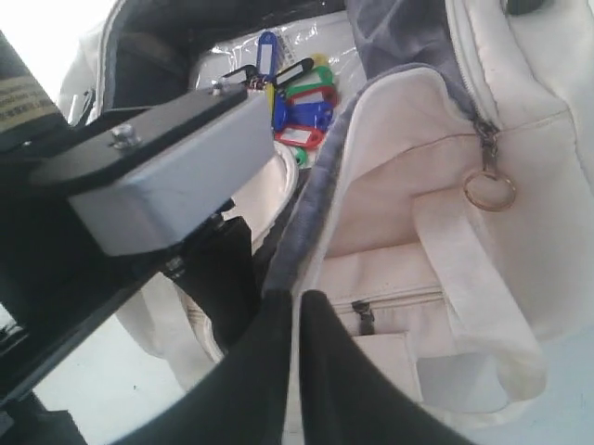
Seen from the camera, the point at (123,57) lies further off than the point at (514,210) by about 0.163 m.
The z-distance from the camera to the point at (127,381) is 0.465 m.
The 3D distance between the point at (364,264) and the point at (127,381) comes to 0.289 m.
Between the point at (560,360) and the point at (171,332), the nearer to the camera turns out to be the point at (560,360).
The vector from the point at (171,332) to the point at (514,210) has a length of 0.297 m.
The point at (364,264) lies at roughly 0.334 m from the camera.
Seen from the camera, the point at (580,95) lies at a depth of 0.220 m.
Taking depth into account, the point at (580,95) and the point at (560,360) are 0.207 m apart.
